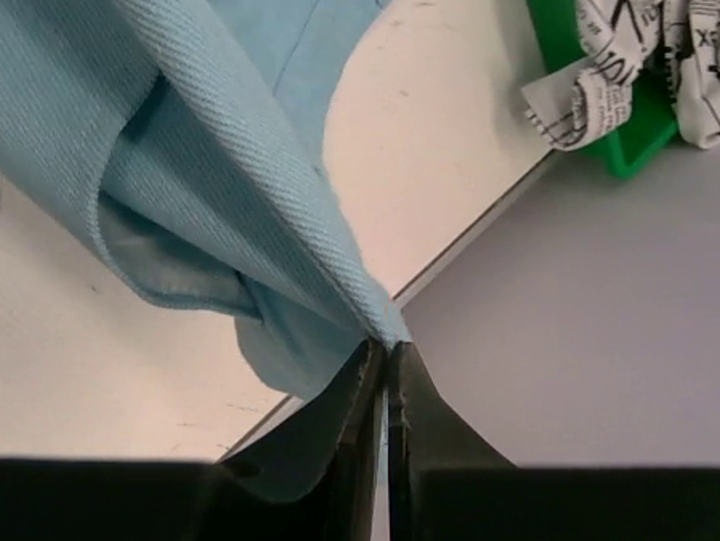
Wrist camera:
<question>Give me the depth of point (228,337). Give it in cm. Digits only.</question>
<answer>41</answer>
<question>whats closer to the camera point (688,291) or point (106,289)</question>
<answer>point (106,289)</answer>
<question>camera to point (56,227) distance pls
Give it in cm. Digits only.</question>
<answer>34</answer>
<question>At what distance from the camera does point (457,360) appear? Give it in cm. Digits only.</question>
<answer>47</answer>
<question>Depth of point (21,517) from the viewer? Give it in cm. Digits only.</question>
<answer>3</answer>
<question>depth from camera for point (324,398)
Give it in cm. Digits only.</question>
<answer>10</answer>
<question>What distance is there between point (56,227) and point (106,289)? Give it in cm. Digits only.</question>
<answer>4</answer>
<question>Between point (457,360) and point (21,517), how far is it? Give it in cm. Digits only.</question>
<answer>45</answer>
